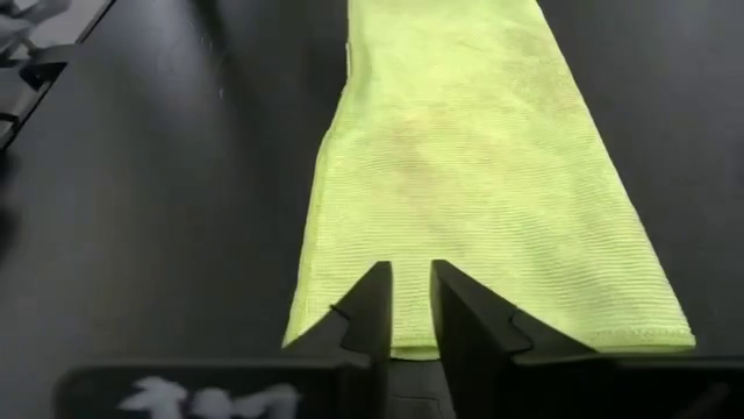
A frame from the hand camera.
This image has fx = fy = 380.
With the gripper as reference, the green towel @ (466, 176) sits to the right.
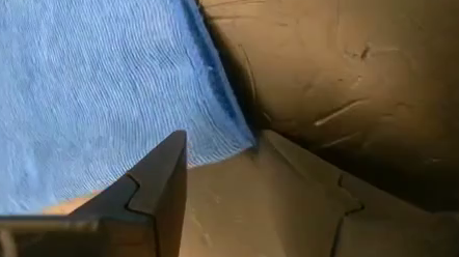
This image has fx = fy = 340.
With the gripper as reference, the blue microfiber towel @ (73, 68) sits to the left.
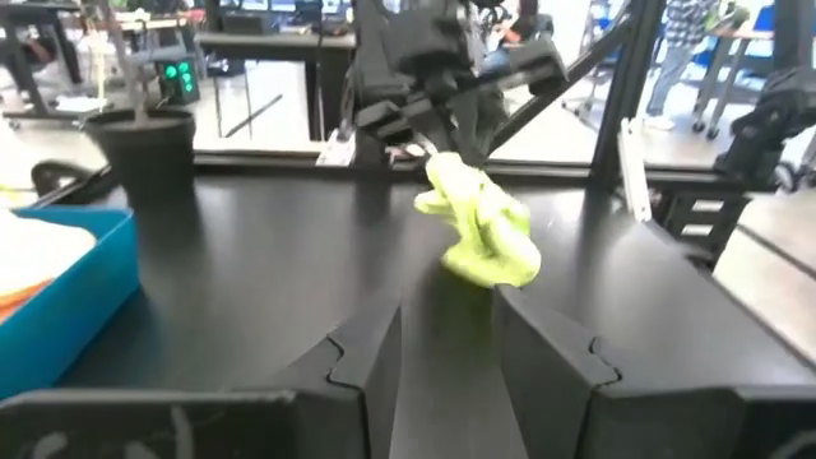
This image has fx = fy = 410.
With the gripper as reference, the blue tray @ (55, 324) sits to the left.
